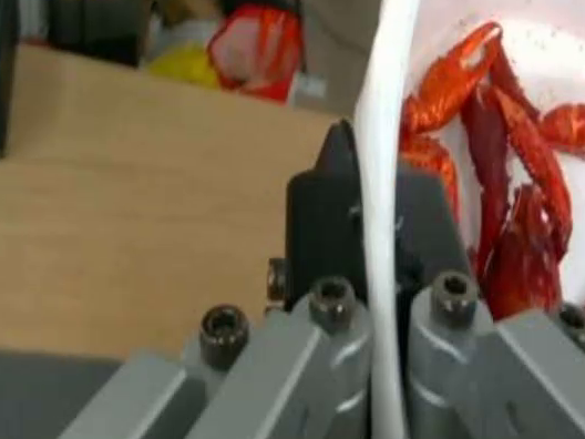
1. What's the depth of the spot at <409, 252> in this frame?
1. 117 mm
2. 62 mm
1.
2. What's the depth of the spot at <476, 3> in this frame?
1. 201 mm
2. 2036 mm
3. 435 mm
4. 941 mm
1.
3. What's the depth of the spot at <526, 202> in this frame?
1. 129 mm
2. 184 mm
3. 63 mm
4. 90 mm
2.
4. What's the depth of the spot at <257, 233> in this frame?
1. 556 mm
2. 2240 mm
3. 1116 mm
1.
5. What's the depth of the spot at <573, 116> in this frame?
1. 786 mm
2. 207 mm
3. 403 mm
2.
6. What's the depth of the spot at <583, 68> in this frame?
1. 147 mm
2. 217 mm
2.
